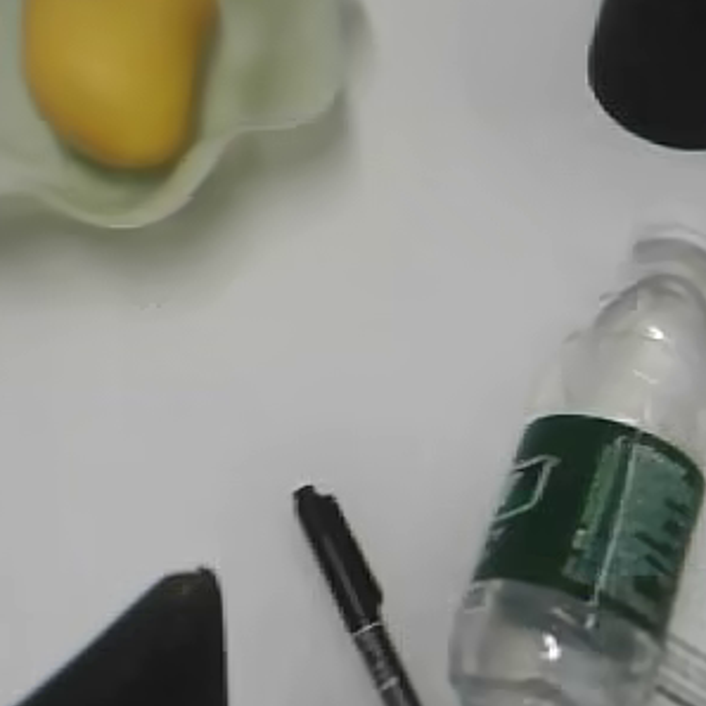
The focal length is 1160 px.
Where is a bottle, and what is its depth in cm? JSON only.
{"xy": [567, 610], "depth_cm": 31.5}
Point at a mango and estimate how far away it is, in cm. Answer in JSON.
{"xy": [119, 17], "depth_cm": 39.4}
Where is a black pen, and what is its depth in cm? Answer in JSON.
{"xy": [356, 588], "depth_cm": 35.8}
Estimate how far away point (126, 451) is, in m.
0.38
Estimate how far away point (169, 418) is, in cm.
39.1
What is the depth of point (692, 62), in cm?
41.9
